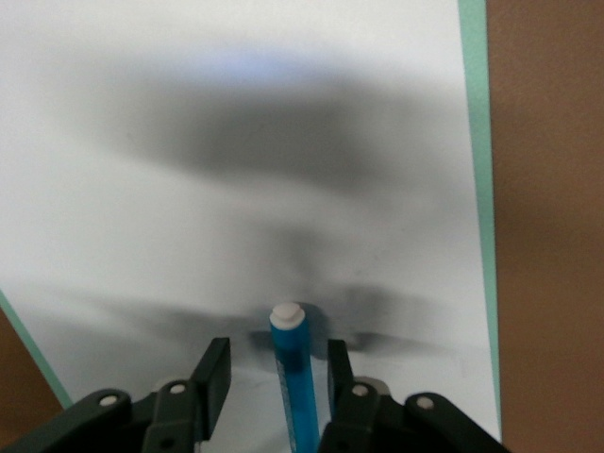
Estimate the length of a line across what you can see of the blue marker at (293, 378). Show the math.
Actual span: about 1.5 cm
Edge pixels: (279, 381), (313, 375)
Apparent span = sqrt((313 - 279)^2 + (381 - 375)^2) = 35 px
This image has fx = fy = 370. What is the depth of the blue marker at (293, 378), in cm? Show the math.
Distance = focal length * actual span / apparent span = 370 * 1.5 / 35 = 15.9 cm
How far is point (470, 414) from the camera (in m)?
0.187
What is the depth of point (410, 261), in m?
0.156
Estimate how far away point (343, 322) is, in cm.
16.7
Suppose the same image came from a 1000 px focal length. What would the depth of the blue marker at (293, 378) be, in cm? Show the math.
Distance = focal length * actual span / apparent span = 1000 * 1.5 / 35 = 42.9 cm
